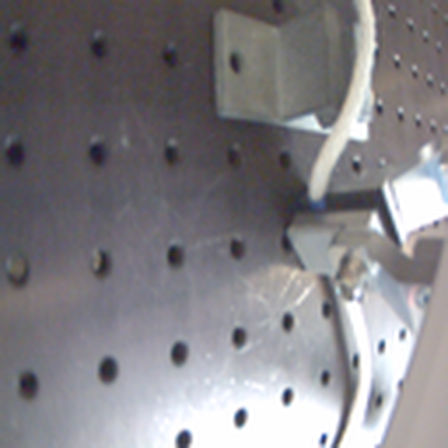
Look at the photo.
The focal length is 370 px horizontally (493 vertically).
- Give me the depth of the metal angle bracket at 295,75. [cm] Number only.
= 13.2
